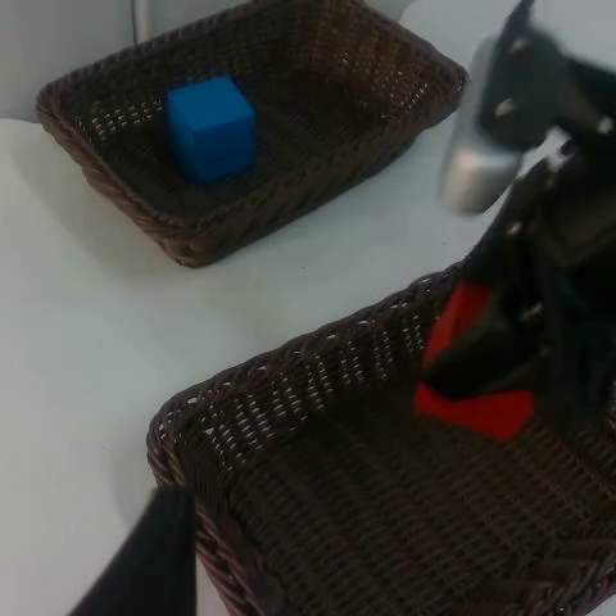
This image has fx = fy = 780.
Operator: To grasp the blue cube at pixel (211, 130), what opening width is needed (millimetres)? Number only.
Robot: 67
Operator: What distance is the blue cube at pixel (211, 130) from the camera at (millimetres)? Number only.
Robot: 560
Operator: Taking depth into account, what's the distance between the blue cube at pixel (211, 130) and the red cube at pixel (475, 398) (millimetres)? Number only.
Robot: 284
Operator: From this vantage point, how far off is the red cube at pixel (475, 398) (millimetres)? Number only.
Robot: 372
